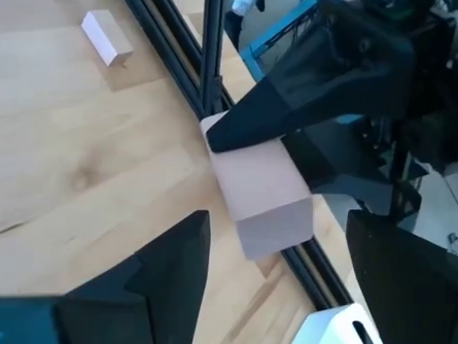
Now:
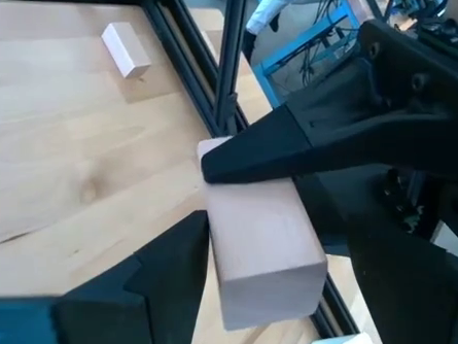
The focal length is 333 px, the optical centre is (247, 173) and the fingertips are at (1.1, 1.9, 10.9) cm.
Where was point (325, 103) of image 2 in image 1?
[299, 70]
